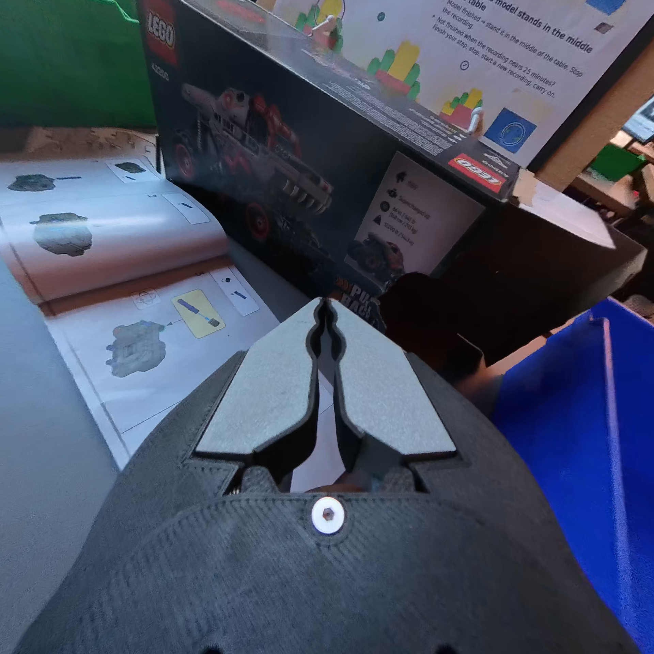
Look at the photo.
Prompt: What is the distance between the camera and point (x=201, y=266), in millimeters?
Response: 229mm.

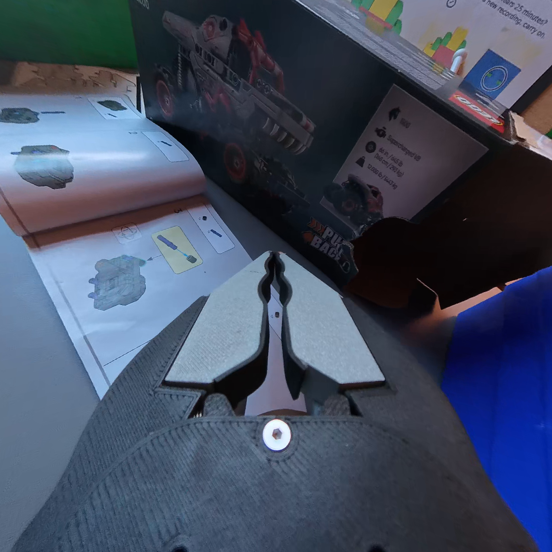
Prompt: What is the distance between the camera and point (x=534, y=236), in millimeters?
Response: 174mm.

